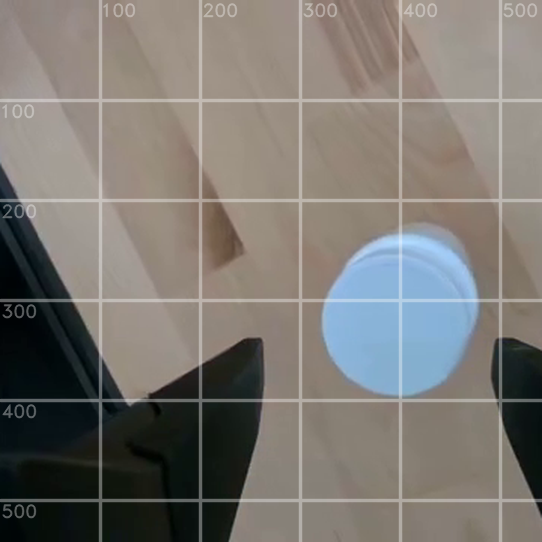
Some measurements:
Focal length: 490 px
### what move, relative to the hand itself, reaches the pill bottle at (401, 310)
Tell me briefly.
6 mm to the right, 8 mm up and 7 mm forward, gripper frame.

